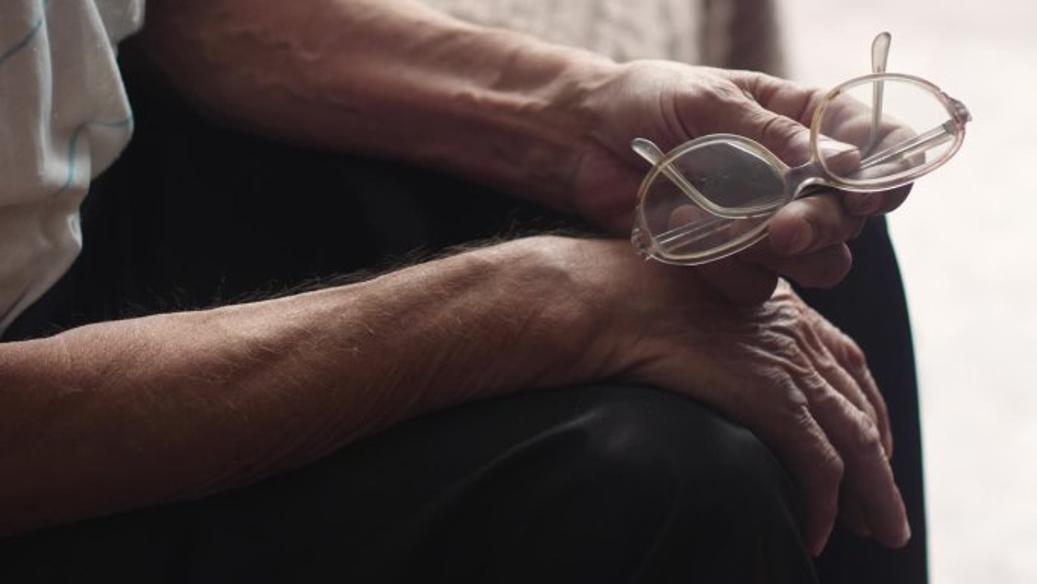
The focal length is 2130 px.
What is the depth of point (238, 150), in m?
0.942
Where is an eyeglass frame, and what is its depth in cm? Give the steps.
Pixel: (798, 173)
Opposite edges: (634, 225), (961, 103)
Apparent size = √((961 - 634)² + (225 - 103)²) = 349 px
Actual size ≈ 12.9 cm
Distance = focal length · actual size / apparent size = 2130 · 12.9 / 349 = 78.7 cm
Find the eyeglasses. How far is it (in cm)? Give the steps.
Pixel: (758, 182)
Opposite edges: (634, 228), (961, 103)
Apparent size = √((961 - 634)² + (228 - 103)²) = 350 px
Actual size ≈ 13.1 cm
Distance = focal length · actual size / apparent size = 2130 · 13.1 / 350 = 79.7 cm
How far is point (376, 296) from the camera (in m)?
0.786
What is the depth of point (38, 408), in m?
0.747
